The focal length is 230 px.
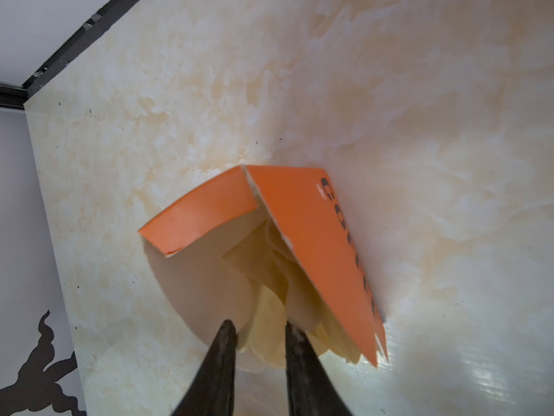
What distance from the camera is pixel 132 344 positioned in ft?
1.080

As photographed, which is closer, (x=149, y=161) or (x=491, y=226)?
(x=491, y=226)

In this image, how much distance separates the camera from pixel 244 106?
0.186 meters

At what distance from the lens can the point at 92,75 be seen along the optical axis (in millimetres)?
270

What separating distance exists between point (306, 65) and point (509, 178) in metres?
0.130

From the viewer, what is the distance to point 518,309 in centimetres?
13.7

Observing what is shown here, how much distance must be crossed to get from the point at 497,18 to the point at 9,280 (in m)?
0.706

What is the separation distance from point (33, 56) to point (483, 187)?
0.570 m

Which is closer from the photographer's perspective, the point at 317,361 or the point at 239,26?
the point at 317,361

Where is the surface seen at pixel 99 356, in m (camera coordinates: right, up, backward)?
(-0.306, -0.238, -0.387)

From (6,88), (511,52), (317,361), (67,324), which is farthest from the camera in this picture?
(67,324)

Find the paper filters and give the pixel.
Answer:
[267, 338]

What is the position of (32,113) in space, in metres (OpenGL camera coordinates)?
(-0.427, 0.154, -0.365)

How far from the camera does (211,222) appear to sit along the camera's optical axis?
78 millimetres

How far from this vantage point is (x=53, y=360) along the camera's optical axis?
0.459m

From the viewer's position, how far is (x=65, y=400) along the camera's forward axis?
0.478 meters

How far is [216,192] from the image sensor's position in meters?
0.073

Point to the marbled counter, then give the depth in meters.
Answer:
(440, 144), 0.138 meters

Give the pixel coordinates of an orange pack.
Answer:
(313, 234)

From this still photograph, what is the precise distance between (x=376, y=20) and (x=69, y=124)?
0.405 metres
